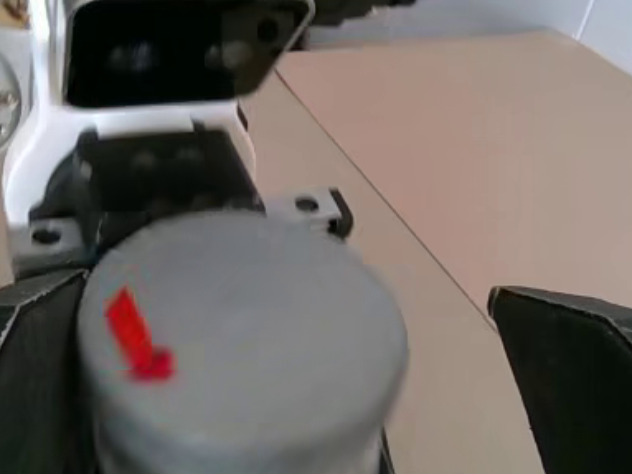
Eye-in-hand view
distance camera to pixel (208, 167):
13.7 centimeters
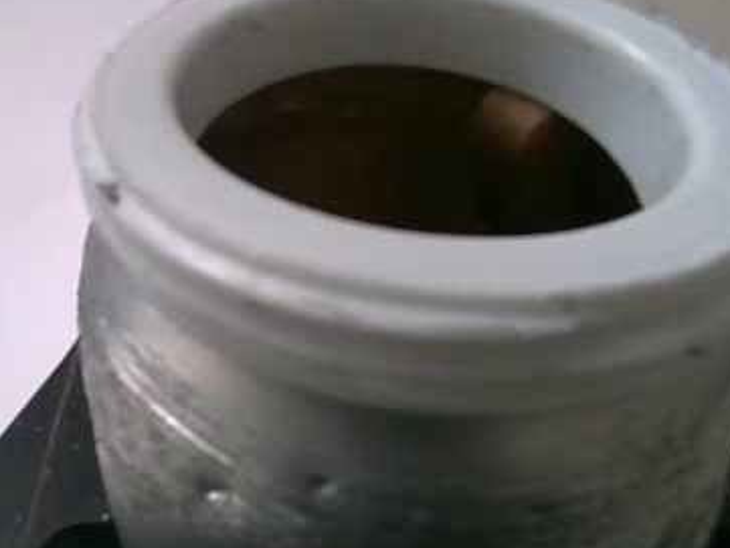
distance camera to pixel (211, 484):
5.4 centimeters
